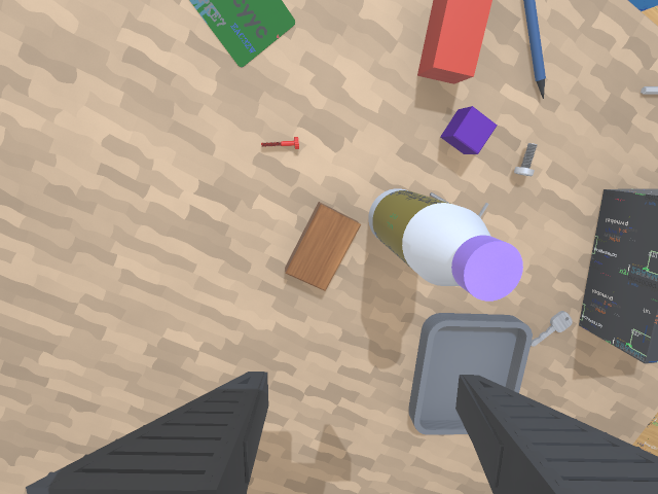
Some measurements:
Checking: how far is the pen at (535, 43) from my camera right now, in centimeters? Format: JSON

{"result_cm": 29.7}

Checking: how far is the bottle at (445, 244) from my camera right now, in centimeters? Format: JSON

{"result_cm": 19.7}

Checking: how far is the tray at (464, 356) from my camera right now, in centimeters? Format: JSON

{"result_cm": 36.6}

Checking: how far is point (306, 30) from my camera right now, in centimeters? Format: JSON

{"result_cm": 28.0}

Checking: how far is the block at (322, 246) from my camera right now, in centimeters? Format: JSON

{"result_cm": 30.3}

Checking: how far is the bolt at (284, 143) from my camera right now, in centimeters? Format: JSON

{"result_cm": 29.1}

